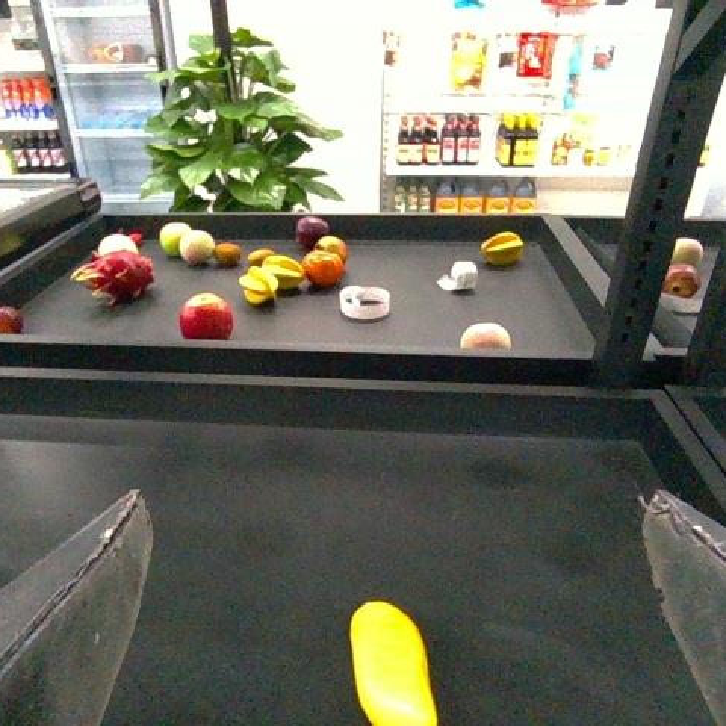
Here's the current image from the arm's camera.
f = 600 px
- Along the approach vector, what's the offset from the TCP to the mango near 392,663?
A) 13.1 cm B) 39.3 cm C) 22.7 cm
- C
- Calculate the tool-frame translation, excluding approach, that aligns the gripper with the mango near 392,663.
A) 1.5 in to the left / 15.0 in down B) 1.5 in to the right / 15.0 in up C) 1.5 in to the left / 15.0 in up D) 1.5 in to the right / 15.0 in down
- D
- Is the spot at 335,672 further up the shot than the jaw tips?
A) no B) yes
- A
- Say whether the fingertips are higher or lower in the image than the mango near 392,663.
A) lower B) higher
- B
